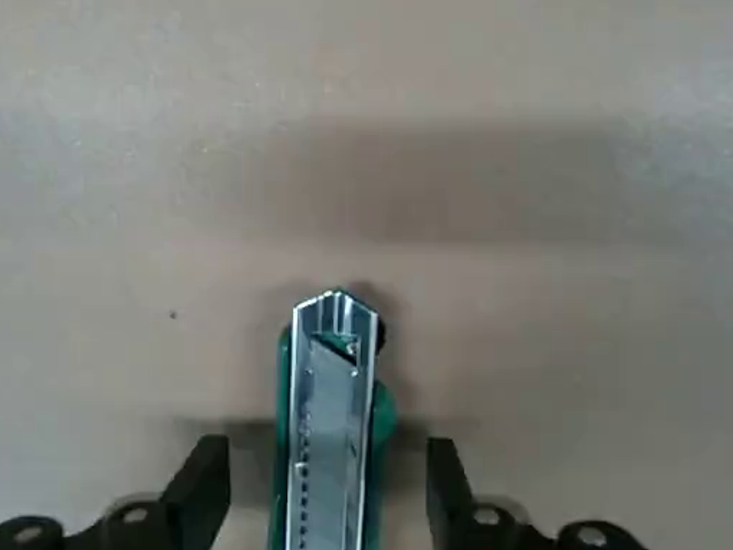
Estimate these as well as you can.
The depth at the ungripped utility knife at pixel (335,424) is 13.5 centimetres.
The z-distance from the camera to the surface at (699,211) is 14.6 centimetres.
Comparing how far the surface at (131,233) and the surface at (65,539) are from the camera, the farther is the surface at (131,233).
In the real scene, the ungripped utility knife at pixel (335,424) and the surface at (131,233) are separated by 7.4 centimetres, point to point.
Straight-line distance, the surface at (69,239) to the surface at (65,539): 7.8 centimetres.
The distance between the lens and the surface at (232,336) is 15.4 centimetres.
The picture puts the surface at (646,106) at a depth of 14.1 centimetres.
